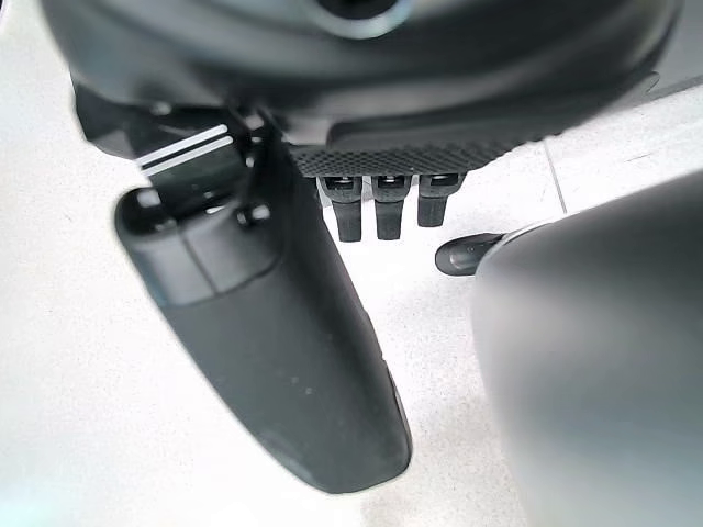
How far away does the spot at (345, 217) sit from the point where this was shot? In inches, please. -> 7.1 inches.
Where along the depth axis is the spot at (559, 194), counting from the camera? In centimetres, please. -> 52.9 centimetres.
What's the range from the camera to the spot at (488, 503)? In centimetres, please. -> 57.0 centimetres.
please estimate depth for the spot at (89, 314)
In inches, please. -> 31.0 inches.
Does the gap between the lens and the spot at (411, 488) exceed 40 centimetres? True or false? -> True.
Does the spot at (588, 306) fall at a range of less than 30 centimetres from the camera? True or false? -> True.
